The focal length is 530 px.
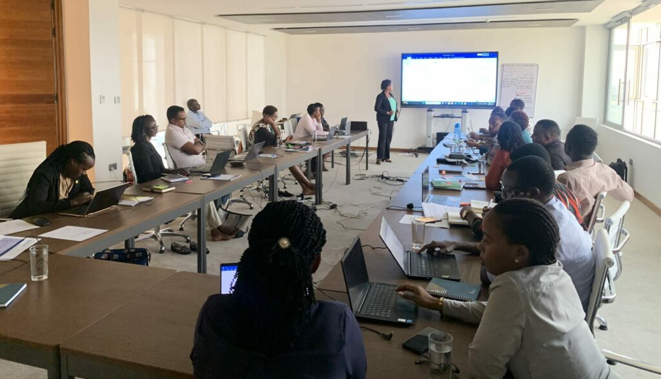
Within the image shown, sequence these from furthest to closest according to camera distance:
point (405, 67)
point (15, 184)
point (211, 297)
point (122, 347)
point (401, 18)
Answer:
point (405, 67) > point (401, 18) > point (15, 184) > point (122, 347) > point (211, 297)

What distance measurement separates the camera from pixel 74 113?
5793 mm

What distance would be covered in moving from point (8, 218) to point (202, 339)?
2.60 meters

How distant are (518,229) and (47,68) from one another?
225 inches

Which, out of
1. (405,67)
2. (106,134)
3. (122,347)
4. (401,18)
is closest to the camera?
(122,347)

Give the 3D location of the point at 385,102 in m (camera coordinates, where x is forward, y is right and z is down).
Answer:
(9.91, 1.02, -1.63)

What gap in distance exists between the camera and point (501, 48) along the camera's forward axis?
10820 mm

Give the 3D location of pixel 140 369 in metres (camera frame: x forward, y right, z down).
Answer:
(1.46, -0.53, 0.50)

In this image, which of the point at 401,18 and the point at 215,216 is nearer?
the point at 215,216

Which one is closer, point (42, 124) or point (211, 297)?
point (211, 297)

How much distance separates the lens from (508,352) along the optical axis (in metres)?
1.33

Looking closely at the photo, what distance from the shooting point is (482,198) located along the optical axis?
146 inches

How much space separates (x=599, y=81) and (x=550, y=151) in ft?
24.0

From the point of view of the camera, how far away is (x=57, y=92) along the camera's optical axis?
225 inches

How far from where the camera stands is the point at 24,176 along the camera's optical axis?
3645 millimetres

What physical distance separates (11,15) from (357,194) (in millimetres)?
4478

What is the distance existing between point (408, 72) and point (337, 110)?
1.87 m

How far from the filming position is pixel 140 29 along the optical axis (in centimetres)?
806

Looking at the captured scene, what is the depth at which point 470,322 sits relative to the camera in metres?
1.71

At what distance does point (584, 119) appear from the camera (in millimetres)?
10031

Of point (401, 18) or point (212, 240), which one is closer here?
point (212, 240)

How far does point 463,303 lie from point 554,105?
33.3 feet

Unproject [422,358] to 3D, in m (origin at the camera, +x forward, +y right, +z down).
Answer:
(1.51, 0.26, 0.48)
